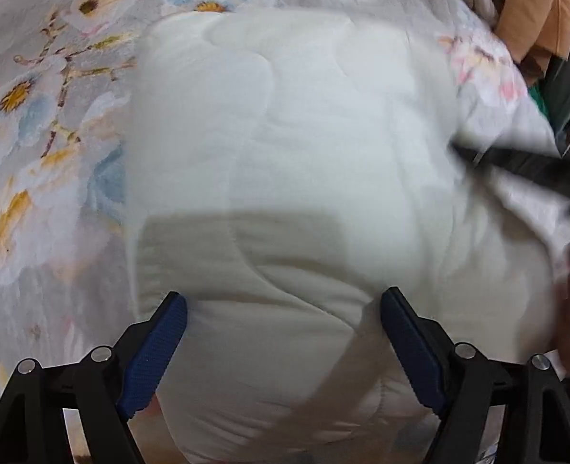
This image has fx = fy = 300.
The distance of the cream quilted garment located at 292,169 from the spot at 42,139 is about 30.6 centimetres.
Relative to the camera, the cream quilted garment located at 292,169 sits at a depth of 12.3 centimetres.
Relative to the camera, the spot at 42,139 sits at a depth of 23.5 centimetres.
For the spot at 323,63 versus the spot at 59,235, closer to the camera is the spot at 323,63.
The distance between the lens and the spot at 95,210 is 21.9 centimetres.
Looking through the camera, the spot at 183,77 is about 13.0 centimetres away.
